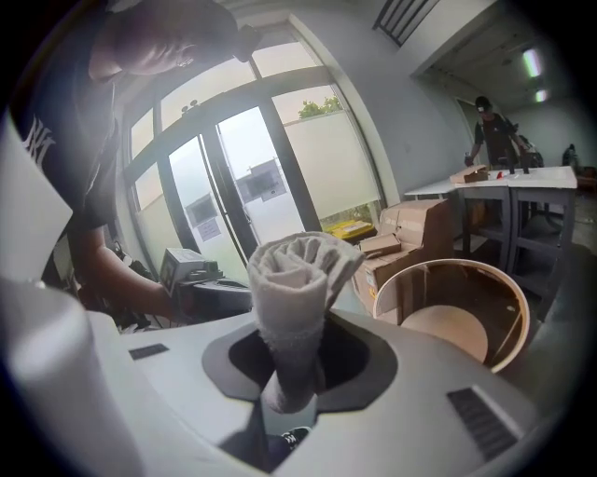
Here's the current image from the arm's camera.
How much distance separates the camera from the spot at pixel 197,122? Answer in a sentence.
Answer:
The spot at pixel 197,122 appears at a camera distance of 1.3 m.
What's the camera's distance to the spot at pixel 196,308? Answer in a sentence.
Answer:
The depth at the spot at pixel 196,308 is 0.2 m.
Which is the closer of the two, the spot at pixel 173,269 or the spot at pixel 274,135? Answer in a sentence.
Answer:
In the depth comparison of the spot at pixel 173,269 and the spot at pixel 274,135, the closer one is the spot at pixel 173,269.
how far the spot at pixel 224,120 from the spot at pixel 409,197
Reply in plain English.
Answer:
Straight-line distance, the spot at pixel 224,120 to the spot at pixel 409,197: 2.4 m.
